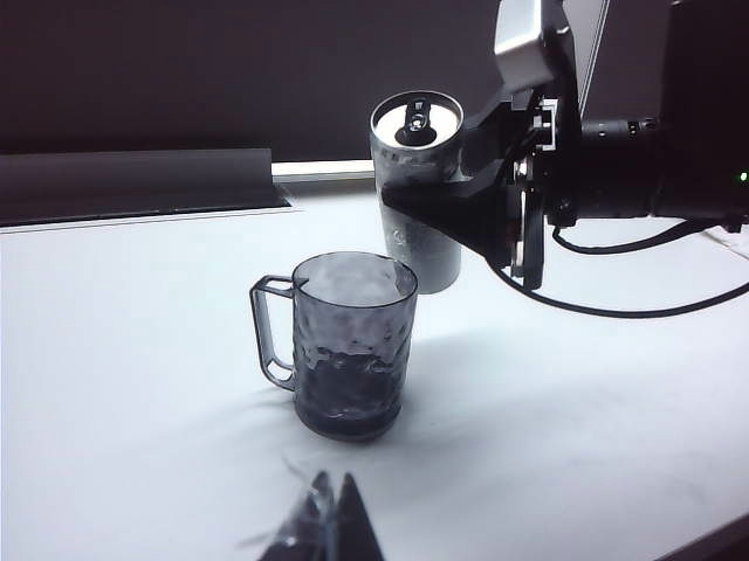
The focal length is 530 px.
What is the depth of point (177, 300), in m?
0.467
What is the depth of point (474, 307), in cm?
49.9
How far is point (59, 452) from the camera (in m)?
0.307
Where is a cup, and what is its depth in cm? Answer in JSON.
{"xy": [348, 344], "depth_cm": 30.0}
